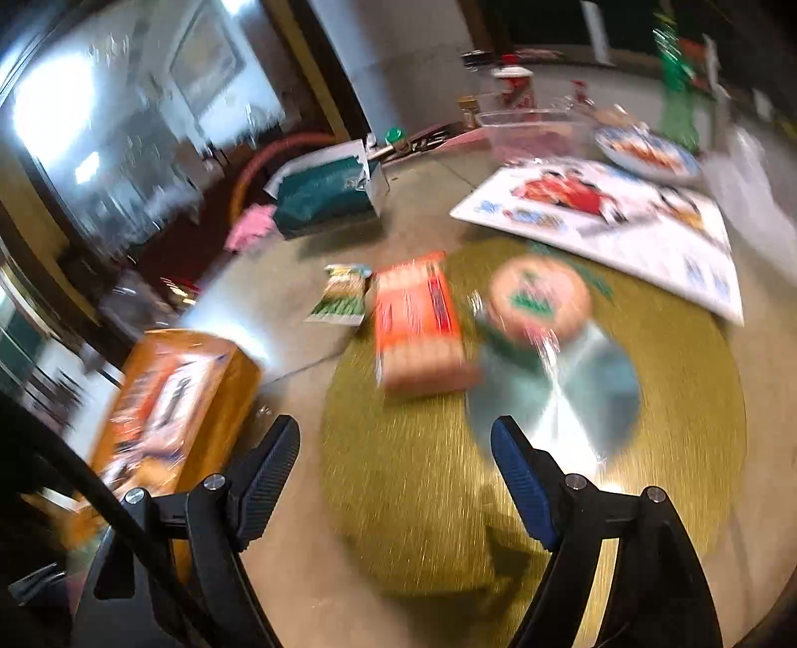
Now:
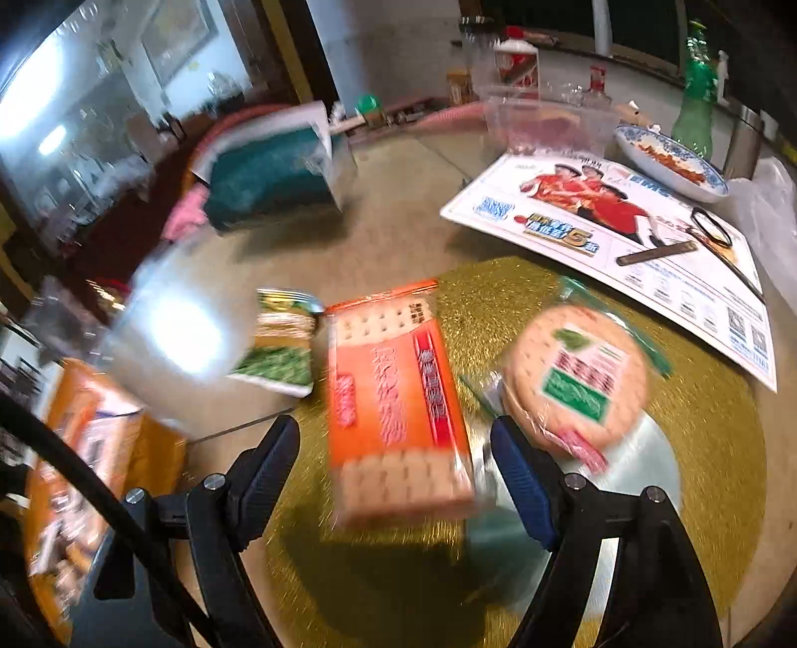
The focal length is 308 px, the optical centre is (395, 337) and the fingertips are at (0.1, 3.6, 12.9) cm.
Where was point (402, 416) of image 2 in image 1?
[420, 322]
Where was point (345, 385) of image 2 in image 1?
[386, 309]
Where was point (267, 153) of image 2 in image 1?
[321, 176]
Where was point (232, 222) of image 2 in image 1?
[297, 229]
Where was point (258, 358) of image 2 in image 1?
[327, 304]
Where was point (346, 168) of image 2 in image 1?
[381, 187]
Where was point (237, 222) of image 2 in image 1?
[300, 229]
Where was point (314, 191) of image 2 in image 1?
[359, 204]
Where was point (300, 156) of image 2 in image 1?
[347, 178]
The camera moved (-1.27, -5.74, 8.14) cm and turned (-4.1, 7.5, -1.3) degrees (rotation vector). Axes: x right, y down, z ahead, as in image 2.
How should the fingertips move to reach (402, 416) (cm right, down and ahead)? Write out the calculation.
Same point in image 1: (420, 322)
Lens distortion: small
Without the rotation = (420, 322) rotated by (4.1, -7.5, 1.3) degrees = (380, 300)
Shift in y = 300 - 416 = -116 px
Pixels from centre = 300 - 337 = -37 px
Depth = (focal length · move down - pixels from centre · move ahead) / shift = (308 · (-5.74) - (-37) · 8.14) / (-116) = (-1767.92 - (-301.18)) / (-116) = -1466.74 / (-116) = 12.6 cm
Right of the camera = (x - centre x) · depth / focal length = (402 - 395) · 12.6 / 308 = 0.3 cm
Down from the camera = (y - centre y) · depth / focal length = (416 - 337) · 12.6 / 308 = 3.2 cm
From the fingertips = (right, down, depth) - fingertips = (0.3, 3.2, 12.6) - (0.1, 3.6, 12.9) = (0.2, -0.4, -0.3) cm
Would closing now pinch that exact spot? yes
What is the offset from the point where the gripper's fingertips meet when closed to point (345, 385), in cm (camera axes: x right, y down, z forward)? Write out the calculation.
Same point in image 1: (386, 309)
Lens distortion: small
Without the rotation = (386, 309) rotated by (4.1, -7.5, 1.3) degrees = (346, 285)
Shift in y = 285 - 385 = -100 px
Pixels from centre = 285 - 337 = -52 px
Depth = (focal length · move down - pixels from centre · move ahead) / shift = (308 · (-5.74) - (-52) · 8.14) / (-100) = (-1767.92 - (-423.28)) / (-100) = -1344.64 / (-100) = 13.4 cm
Right of the camera = (x - centre x) · depth / focal length = (345 - 395) · 13.4 / 308 = -2.2 cm
Down from the camera = (y - centre y) · depth / focal length = (385 - 337) · 13.4 / 308 = 2.1 cm
From the fingertips = (right, down, depth) - fingertips = (-2.2, 2.1, 13.4) - (0.1, 3.6, 12.9) = (-2.3, -1.5, 0.5) cm
Would closing now pinch that exact spot? maybe
